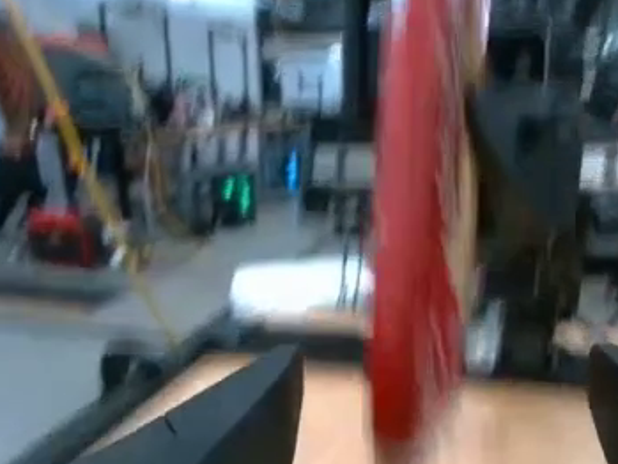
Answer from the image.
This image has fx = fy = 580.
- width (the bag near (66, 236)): 49.4cm
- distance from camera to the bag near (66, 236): 383.9cm
